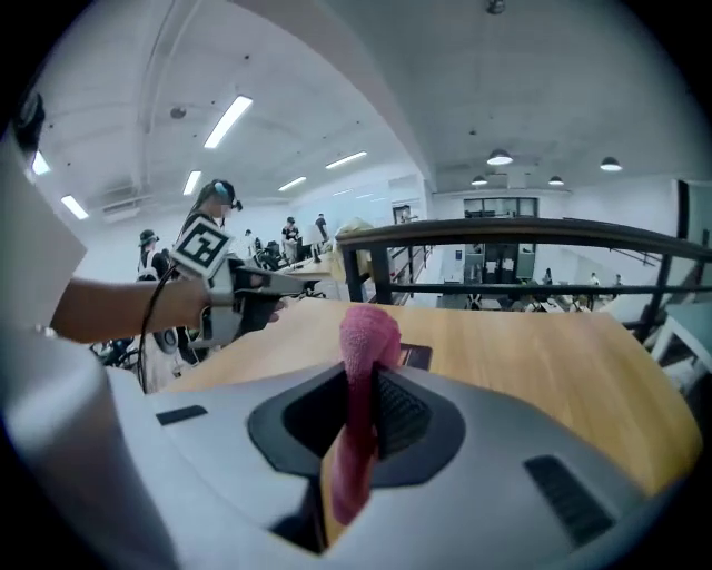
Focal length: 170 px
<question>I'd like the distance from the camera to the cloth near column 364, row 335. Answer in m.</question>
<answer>0.10</answer>
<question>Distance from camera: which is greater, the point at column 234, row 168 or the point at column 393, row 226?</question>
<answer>point at column 234, row 168</answer>
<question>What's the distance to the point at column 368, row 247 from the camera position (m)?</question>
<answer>0.66</answer>
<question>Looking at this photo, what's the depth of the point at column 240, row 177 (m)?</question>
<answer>4.34</answer>
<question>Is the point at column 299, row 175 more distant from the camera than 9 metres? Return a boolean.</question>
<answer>False</answer>
